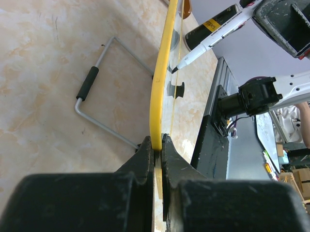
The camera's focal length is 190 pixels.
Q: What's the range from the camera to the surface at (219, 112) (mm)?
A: Its depth is about 543 mm.
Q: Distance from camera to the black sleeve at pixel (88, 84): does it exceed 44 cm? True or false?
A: false
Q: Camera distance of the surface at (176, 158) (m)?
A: Roughly 0.096 m from the viewpoint.
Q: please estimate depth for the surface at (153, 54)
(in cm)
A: 37.8 cm, roughly.
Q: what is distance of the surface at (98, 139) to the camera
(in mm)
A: I'd estimate 229 mm.
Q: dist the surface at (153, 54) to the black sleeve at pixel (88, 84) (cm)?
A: roughly 18.4 cm
